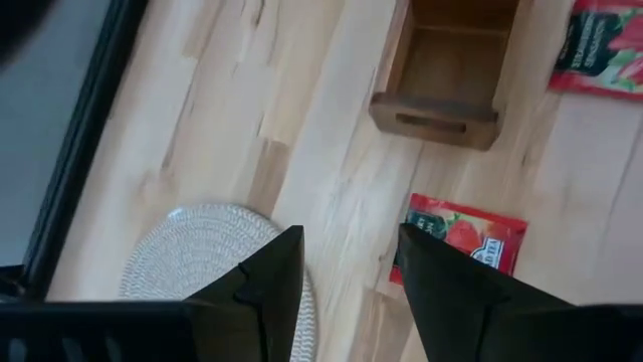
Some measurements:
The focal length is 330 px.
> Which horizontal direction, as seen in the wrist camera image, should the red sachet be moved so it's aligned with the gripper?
left
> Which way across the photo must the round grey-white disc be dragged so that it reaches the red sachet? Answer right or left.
right
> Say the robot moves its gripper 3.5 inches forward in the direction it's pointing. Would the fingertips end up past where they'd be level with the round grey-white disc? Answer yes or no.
no
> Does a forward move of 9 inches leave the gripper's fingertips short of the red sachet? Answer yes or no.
no
